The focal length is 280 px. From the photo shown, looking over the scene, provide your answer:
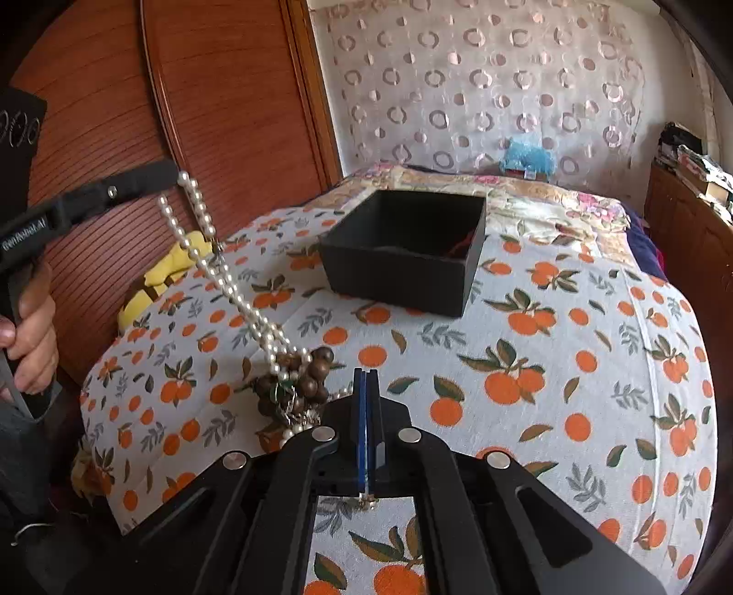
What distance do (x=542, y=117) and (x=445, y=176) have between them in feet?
3.21

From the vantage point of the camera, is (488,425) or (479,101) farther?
(479,101)

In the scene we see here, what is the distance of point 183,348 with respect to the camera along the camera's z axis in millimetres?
255

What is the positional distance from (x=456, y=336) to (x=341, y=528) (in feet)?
0.52

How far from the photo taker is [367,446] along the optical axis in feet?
0.27

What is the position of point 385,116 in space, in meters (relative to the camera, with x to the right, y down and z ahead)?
(0.157, -1.457, 1.776)

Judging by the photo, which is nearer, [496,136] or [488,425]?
[488,425]

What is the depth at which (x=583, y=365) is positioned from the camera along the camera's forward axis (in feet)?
0.53

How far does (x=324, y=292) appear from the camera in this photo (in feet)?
0.91

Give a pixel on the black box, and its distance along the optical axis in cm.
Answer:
[403,256], 20.2 cm

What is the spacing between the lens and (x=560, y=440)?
0.431 ft

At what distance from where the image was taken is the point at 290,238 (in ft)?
1.26

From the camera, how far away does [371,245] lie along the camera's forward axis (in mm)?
309

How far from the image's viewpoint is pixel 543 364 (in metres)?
0.17

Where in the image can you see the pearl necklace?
[215,270]

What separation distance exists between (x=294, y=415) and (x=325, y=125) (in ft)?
7.66

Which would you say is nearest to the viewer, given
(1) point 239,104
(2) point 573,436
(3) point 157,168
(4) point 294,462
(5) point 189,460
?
(4) point 294,462

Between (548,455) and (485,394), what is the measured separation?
6.1 centimetres

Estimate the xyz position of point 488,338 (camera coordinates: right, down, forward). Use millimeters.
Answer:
(94, 23, 202)
